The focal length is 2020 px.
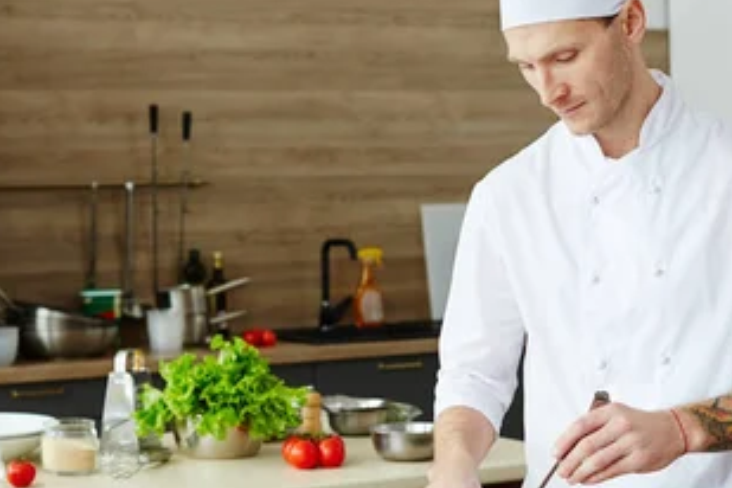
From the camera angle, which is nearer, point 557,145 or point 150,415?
point 557,145

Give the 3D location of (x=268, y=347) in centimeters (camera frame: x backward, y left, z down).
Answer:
(-682, 33, 35)

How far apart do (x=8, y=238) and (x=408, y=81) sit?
1.71 m

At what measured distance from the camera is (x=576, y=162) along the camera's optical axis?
3269 mm

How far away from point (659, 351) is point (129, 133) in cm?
435

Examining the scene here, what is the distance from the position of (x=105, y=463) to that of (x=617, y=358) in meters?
1.24

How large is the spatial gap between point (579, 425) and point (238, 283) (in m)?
4.66

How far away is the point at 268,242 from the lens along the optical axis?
7.58 meters

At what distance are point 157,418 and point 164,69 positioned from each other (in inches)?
130

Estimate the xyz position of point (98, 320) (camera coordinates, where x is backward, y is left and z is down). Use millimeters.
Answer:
(-6662, 877, 253)

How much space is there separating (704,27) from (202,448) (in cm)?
458

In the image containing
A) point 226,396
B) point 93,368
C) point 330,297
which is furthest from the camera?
point 330,297

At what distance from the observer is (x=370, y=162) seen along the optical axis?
7788mm

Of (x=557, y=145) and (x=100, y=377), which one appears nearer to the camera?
(x=557, y=145)

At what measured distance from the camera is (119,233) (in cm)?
728

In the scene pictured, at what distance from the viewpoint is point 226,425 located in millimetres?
4135

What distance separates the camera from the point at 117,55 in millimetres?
7226

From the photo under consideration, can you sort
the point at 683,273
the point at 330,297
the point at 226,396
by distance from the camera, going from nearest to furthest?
the point at 683,273 → the point at 226,396 → the point at 330,297

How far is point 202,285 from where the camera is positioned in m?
7.31

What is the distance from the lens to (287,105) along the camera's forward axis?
758cm

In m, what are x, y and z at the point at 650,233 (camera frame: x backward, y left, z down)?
(-3.16, -0.45, -0.02)

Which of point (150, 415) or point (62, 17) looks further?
point (62, 17)

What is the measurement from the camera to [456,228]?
794 cm
